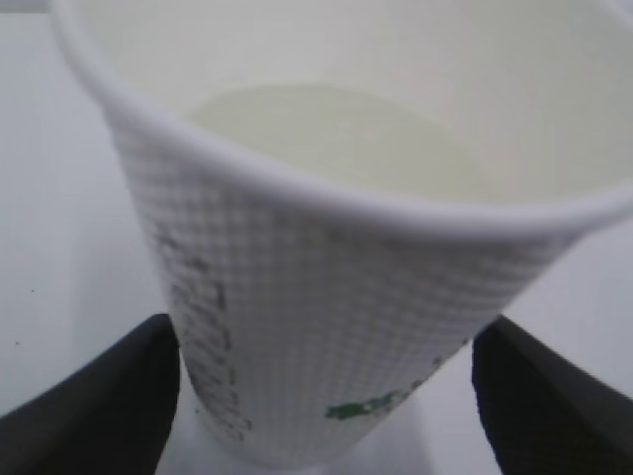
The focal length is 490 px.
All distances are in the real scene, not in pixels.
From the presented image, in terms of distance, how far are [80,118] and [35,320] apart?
0.362ft

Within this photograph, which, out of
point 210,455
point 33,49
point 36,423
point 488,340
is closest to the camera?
point 36,423

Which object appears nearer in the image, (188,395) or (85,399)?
(85,399)

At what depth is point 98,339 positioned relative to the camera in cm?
15.4

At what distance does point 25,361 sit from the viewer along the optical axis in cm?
14.6

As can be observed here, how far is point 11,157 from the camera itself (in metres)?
0.204

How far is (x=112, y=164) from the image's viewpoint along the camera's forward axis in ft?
0.691

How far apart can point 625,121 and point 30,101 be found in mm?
241

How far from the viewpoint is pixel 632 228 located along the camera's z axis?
233 millimetres

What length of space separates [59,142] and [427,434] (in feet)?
0.619

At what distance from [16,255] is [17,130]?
0.244ft

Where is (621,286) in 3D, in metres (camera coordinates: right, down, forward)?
(0.127, 0.027, 0.204)

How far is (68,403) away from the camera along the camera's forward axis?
0.077m

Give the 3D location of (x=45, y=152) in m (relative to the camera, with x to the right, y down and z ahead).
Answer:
(-0.115, -0.029, 0.210)

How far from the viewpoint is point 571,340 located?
0.181m

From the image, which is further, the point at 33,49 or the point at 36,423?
the point at 33,49

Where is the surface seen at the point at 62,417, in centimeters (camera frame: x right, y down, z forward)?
(-3.8, 2.9, 7.3)

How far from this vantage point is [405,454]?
0.469 feet

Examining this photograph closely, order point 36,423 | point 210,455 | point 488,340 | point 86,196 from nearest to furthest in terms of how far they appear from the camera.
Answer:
point 36,423
point 488,340
point 210,455
point 86,196

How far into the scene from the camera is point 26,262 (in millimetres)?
170

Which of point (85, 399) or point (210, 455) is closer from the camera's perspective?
point (85, 399)

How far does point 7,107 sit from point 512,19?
21.9cm
